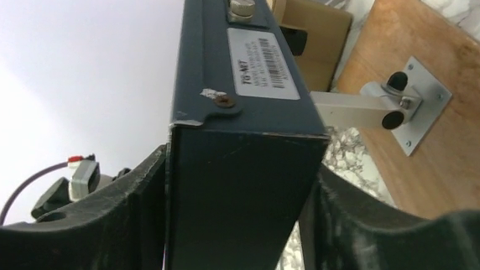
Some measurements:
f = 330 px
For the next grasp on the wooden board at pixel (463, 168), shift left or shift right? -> Right!
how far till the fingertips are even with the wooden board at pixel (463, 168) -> 9.2 cm.
